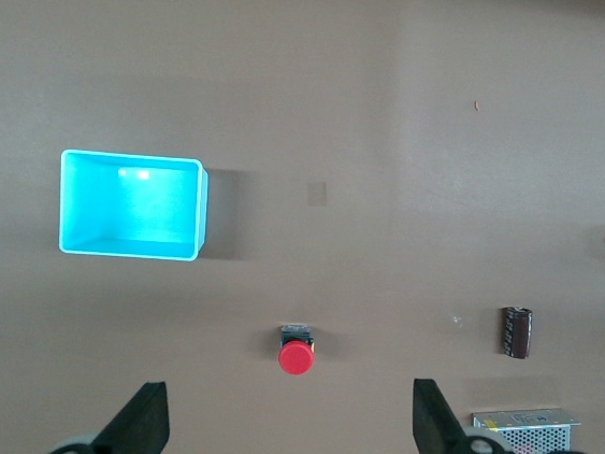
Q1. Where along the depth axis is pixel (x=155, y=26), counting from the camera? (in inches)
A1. The camera is 19.5 inches from pixel (x=155, y=26).

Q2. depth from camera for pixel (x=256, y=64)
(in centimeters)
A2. Its depth is about 50.4 centimeters.

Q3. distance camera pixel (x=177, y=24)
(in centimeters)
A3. 49.7 centimeters or so.

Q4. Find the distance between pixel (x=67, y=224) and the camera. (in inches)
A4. It's roughly 17.7 inches from the lens.

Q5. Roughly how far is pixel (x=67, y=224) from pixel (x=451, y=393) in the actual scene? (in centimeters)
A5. Straight line: 51.4 centimeters.

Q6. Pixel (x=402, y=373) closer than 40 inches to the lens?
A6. Yes

